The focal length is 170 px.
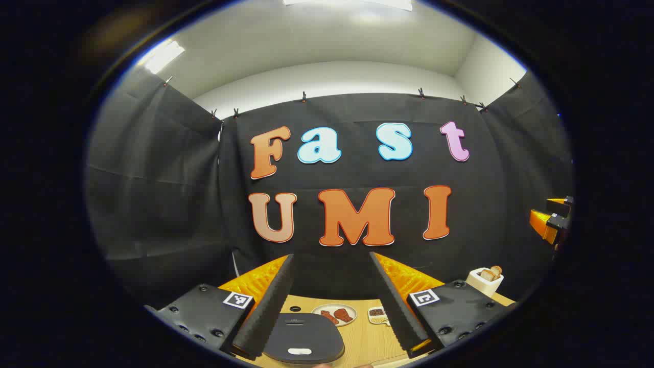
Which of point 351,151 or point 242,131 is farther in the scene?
point 242,131

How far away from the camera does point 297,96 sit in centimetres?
104.3

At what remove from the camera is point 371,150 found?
797 millimetres

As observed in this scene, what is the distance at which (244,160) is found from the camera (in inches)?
38.51

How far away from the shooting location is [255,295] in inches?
2.73

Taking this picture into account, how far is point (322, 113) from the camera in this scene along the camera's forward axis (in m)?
0.91

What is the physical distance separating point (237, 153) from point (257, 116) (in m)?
0.35

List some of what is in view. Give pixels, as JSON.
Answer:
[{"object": "table", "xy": [364, 342]}]

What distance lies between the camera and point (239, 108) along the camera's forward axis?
111.8 centimetres

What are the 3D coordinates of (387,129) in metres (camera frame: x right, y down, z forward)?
(0.324, -0.359, 0.795)

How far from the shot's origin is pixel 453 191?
0.67 metres

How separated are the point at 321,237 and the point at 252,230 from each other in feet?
1.60

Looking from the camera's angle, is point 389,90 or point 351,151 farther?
point 389,90

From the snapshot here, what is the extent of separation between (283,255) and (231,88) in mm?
1812

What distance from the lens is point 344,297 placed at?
693mm

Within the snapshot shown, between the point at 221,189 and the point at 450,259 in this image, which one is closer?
the point at 450,259

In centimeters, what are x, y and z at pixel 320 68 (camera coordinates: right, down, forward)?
(-6.0, -118.9, 106.5)

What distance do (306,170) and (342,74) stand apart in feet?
3.19
